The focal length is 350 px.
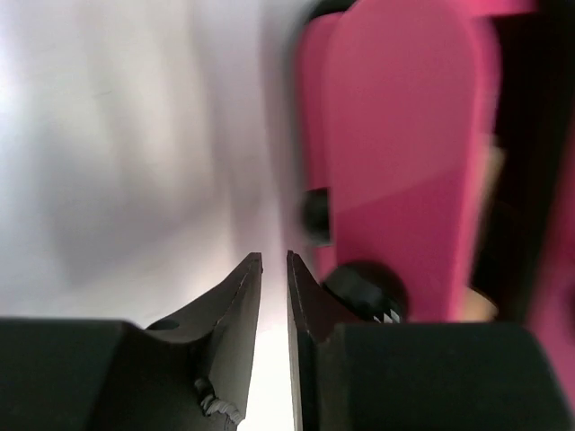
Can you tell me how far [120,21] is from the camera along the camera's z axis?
0.413 ft

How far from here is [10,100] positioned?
0.364 feet

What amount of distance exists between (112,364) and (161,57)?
13.7 centimetres

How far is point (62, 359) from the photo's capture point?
3.1 centimetres

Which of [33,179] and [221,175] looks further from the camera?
[221,175]

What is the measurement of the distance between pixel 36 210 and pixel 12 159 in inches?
0.74

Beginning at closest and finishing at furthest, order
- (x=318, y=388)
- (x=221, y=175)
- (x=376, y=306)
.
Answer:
(x=318, y=388) < (x=376, y=306) < (x=221, y=175)

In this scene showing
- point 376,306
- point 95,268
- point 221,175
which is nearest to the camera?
point 376,306

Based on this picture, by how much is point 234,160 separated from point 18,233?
0.306 feet

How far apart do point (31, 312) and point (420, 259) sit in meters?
0.143

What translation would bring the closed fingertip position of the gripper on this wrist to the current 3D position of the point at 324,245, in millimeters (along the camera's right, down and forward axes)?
(25, -4, 29)

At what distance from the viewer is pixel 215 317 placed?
7.9 cm

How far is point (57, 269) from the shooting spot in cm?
13.3

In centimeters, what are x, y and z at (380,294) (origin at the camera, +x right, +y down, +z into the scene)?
(3.2, 2.5, 12.0)

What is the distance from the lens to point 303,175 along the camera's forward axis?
210mm

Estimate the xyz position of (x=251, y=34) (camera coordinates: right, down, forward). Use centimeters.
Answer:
(-1.7, -8.7, 16.2)

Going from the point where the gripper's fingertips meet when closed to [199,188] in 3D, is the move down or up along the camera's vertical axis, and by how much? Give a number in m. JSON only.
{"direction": "up", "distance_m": 0.032}

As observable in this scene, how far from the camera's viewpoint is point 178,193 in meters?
0.159

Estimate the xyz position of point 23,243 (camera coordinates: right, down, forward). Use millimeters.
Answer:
(-94, 8, 123)

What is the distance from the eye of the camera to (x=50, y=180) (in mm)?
124

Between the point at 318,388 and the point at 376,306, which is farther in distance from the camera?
the point at 376,306

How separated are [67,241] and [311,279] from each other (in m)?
0.095

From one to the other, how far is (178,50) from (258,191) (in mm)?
77

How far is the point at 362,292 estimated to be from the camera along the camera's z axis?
0.401 feet

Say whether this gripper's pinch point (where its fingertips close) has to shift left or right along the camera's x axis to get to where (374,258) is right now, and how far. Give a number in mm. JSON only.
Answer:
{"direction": "right", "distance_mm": 39}

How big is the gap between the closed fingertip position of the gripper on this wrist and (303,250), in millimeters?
80

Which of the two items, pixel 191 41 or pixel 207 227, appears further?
pixel 207 227
